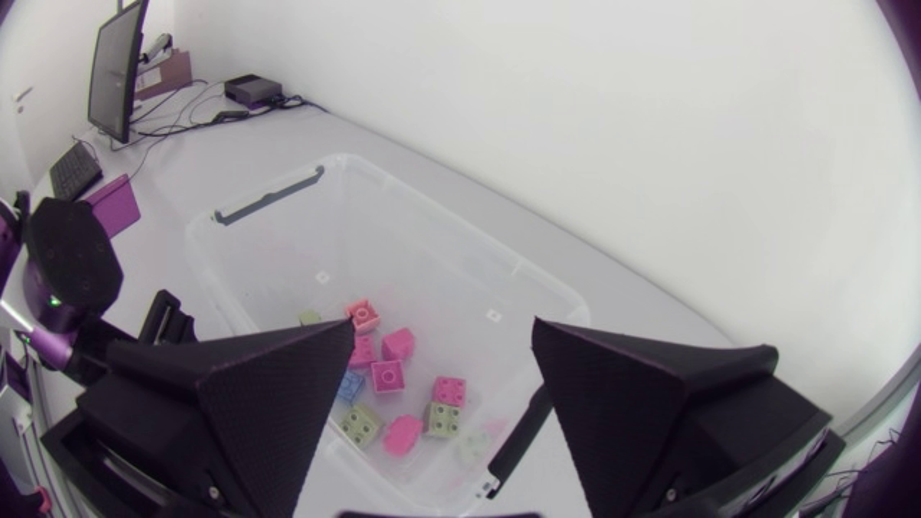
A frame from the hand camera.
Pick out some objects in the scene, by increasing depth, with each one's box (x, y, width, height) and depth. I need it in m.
1. pink toy block: [383, 414, 40, 42], 0.273 m
2. green toy block: [340, 403, 43, 46], 0.282 m
3. green toy block: [425, 401, 35, 38], 0.291 m
4. blue toy block: [337, 371, 27, 33], 0.300 m
5. pink toy block: [432, 377, 33, 30], 0.308 m
6. pink toy block: [371, 361, 33, 32], 0.309 m
7. pink toy block: [348, 335, 28, 33], 0.323 m
8. pink toy block: [381, 328, 33, 32], 0.331 m
9. clear plastic bin: [187, 154, 402, 361], 0.349 m
10. pink toy block: [345, 299, 35, 35], 0.355 m

